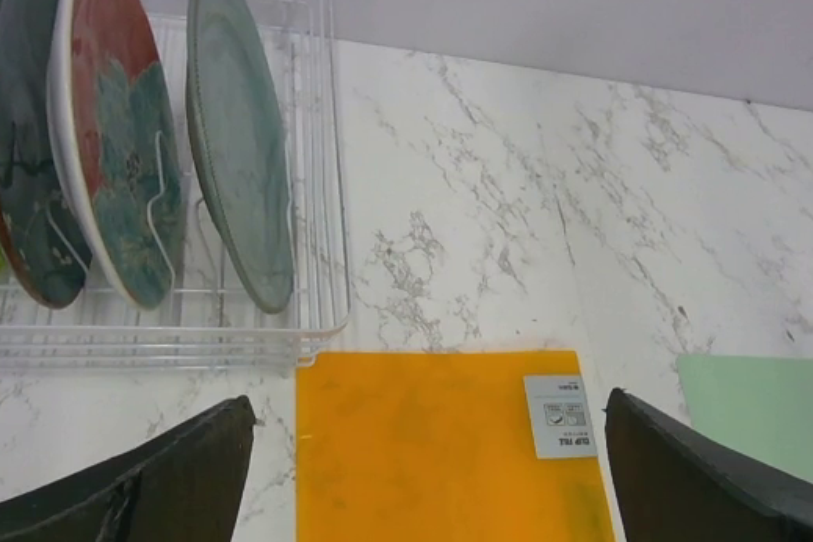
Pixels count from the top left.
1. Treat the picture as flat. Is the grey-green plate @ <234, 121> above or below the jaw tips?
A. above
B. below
A
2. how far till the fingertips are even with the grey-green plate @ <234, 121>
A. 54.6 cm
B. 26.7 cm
B
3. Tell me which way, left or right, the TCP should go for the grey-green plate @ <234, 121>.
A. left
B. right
A
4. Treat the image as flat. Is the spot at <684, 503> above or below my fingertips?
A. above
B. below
B
